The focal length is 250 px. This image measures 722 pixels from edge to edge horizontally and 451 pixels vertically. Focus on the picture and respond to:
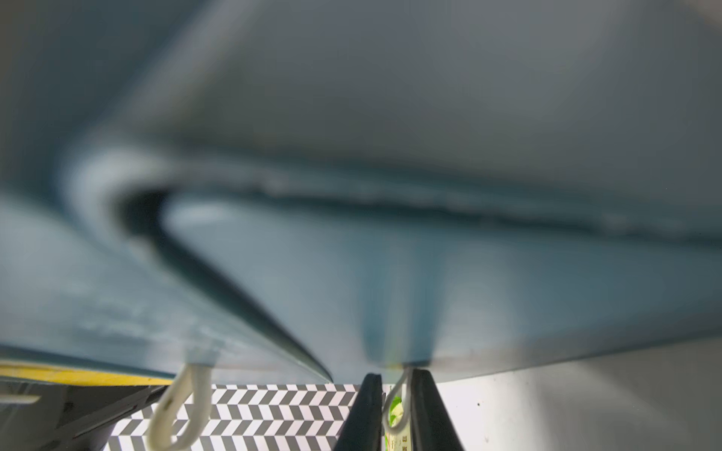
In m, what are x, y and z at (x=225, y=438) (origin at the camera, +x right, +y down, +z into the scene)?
(-0.253, 0.349, 0.454)

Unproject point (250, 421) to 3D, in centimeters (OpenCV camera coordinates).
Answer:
(-21.3, 32.8, 46.3)

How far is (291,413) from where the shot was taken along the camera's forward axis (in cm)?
47.1

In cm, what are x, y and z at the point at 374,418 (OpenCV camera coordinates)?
(0.2, 5.0, 7.2)

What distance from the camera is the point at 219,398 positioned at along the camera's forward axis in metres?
0.472

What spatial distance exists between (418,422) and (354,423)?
0.057 ft

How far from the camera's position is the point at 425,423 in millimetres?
67

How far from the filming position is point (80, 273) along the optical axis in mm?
47

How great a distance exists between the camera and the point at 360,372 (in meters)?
0.123

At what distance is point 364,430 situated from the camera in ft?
0.217

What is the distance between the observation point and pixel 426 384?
0.081 meters

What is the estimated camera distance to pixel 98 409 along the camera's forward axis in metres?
0.173

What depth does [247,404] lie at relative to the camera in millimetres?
472
